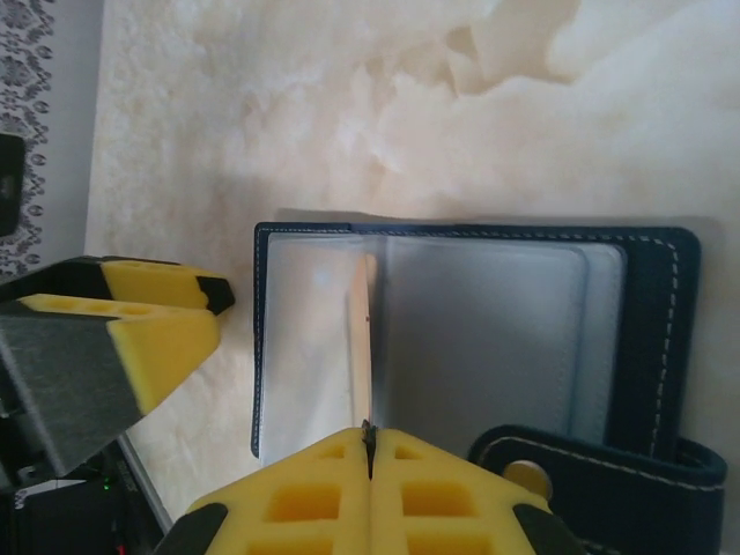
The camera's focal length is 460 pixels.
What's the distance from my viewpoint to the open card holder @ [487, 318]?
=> 12.0 cm
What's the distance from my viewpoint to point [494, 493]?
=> 6.6 cm
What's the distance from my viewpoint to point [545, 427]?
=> 10.7 cm
